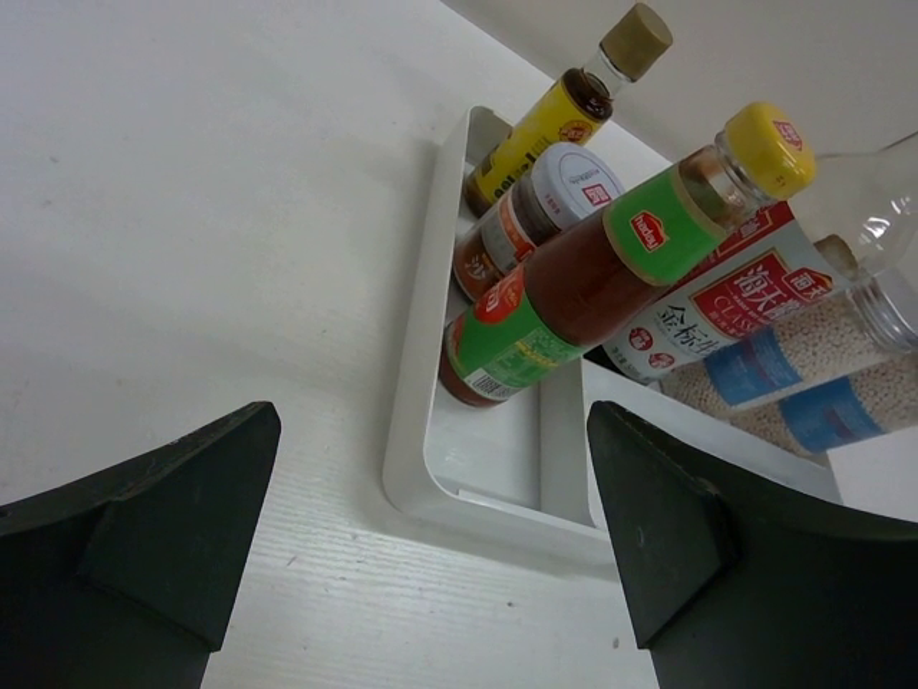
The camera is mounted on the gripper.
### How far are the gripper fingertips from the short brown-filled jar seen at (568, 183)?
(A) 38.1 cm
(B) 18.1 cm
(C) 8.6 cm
(B) 18.1 cm

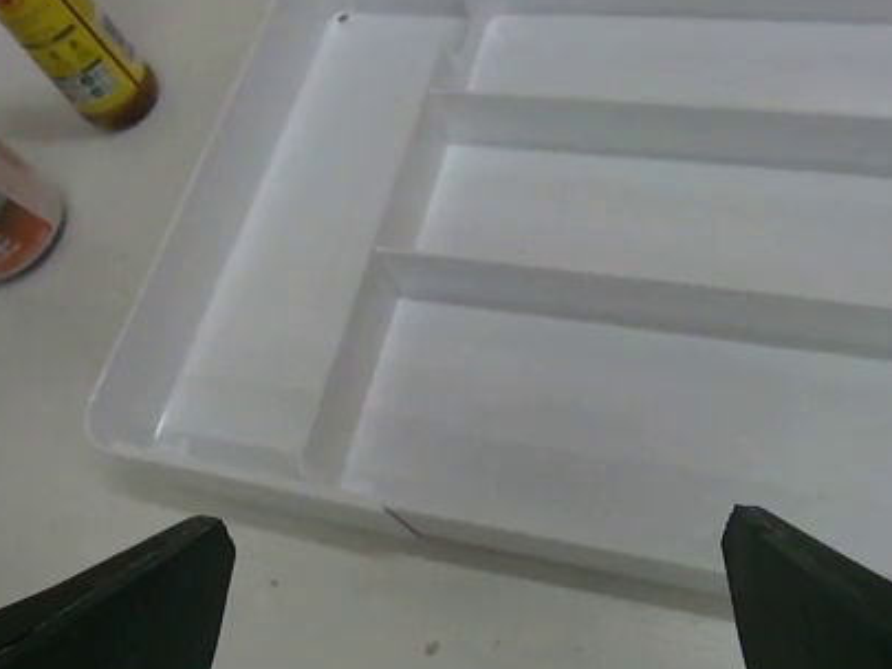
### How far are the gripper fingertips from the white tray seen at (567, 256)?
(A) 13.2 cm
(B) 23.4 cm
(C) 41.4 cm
(B) 23.4 cm

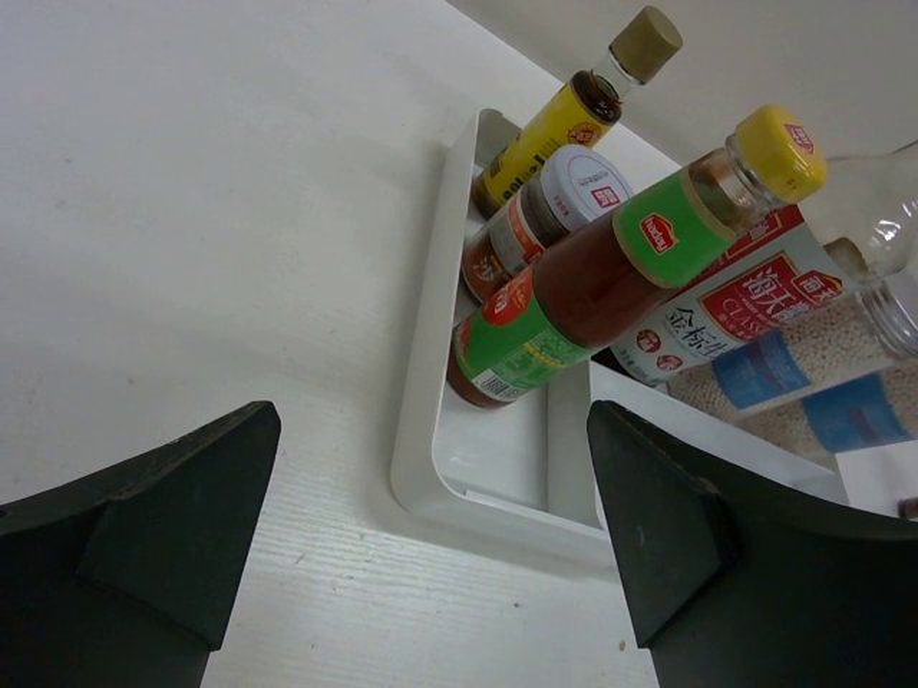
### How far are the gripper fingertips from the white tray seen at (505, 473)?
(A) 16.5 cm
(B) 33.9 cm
(A) 16.5 cm

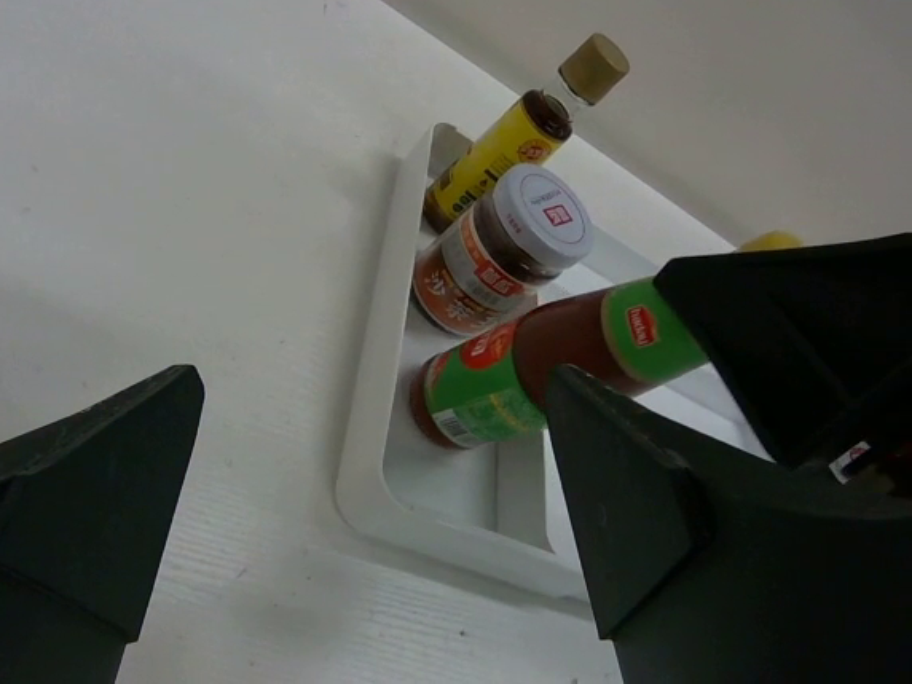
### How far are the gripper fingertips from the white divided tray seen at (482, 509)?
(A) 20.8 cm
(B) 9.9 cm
(A) 20.8 cm

